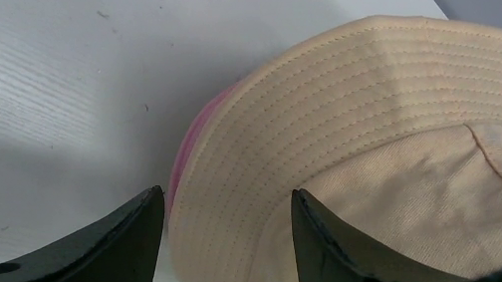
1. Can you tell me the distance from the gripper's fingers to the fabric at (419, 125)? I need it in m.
0.099
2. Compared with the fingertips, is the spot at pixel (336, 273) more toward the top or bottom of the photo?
bottom
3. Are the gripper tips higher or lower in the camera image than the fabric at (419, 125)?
lower
